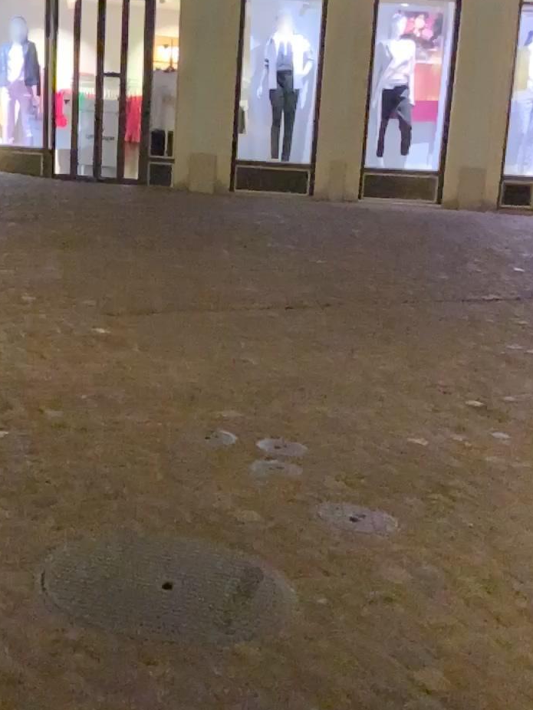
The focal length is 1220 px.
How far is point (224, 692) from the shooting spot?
2.78 metres

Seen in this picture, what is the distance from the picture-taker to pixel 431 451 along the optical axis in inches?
188

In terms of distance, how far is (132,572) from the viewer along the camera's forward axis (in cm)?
337

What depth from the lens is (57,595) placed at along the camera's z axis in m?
3.15

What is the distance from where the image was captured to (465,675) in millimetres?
3031

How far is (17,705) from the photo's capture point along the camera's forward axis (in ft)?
8.48

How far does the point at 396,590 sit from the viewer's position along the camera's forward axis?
138 inches

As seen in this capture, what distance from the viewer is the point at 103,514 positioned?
3.77m

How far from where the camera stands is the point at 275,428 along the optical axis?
4878 mm
